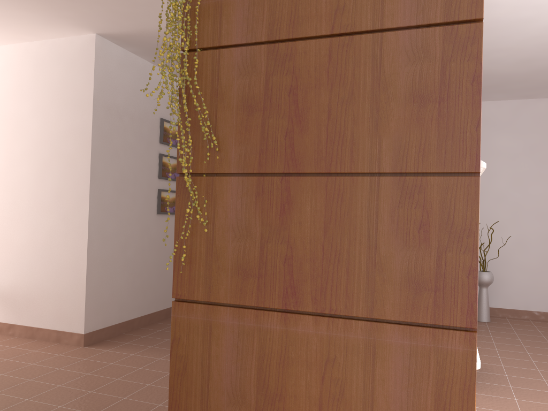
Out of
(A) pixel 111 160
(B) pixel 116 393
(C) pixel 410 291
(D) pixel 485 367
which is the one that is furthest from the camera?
(A) pixel 111 160

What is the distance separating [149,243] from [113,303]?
0.70m

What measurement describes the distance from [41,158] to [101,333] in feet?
5.05

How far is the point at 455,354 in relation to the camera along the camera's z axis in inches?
48.2

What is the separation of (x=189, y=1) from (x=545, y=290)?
5260 mm

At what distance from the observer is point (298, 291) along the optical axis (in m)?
1.37

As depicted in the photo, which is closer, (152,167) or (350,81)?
(350,81)

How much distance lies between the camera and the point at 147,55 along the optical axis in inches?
170

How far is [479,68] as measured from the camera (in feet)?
4.03

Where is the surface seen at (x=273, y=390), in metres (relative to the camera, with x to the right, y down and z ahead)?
(0.00, 0.54, 1.39)

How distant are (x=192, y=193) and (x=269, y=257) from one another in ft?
1.03

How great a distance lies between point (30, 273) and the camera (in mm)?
3964

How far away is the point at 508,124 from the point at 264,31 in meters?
4.90

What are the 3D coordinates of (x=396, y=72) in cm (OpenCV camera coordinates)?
(34, -36, 130)

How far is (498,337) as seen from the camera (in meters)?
4.46

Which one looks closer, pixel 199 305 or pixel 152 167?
pixel 199 305

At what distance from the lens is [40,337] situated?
3.89 meters

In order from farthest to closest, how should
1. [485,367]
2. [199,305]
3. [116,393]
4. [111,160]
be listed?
[111,160], [485,367], [116,393], [199,305]

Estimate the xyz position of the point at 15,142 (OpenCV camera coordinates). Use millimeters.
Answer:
(-2216, -538, 4064)

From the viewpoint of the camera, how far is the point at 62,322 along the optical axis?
12.6 ft

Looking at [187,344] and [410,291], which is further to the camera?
[187,344]

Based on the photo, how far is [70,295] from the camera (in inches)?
150

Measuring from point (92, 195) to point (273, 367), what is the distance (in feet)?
9.43
